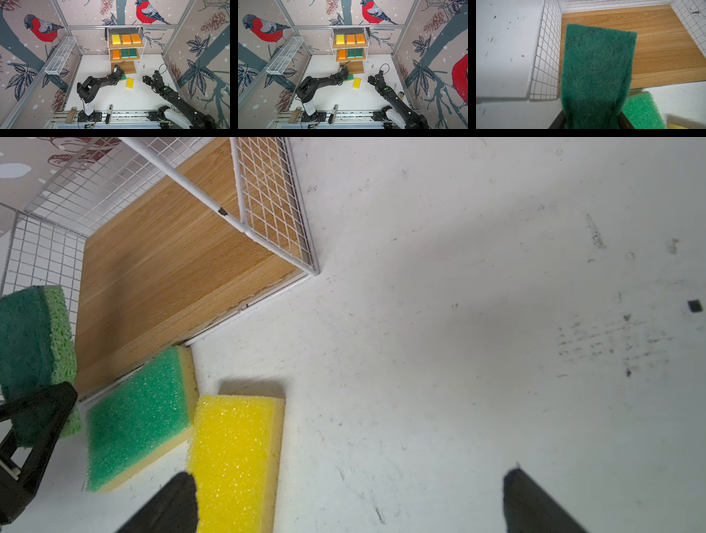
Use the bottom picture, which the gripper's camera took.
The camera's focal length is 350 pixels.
Q1. find the forward offset of the lighter green sponge near (139, 412) from the fingertips along the approach axis
No need to be exact. Answer in a sentence.
A1. The forward distance from the fingertips along the tool axis to the lighter green sponge near (139, 412) is 16 cm.

Q2. find the forward offset of the yellow sponge near (237, 467) from the fingertips along the approach axis
No need to be exact. Answer in a sentence.
A2. The forward distance from the fingertips along the tool axis to the yellow sponge near (237, 467) is 10 cm.

Q3. what sideways move puts the gripper in line with the lighter green sponge near (139, 412)? No need to be exact. Answer in a sentence.
A3. Measured sideways from the fingers, the position of the lighter green sponge near (139, 412) is 17 cm to the left.

Q4. left or right to line up w/ the yellow sponge near (237, 467)? Answer in a sentence.
A4. From the hand's current position, the yellow sponge near (237, 467) is to the left.

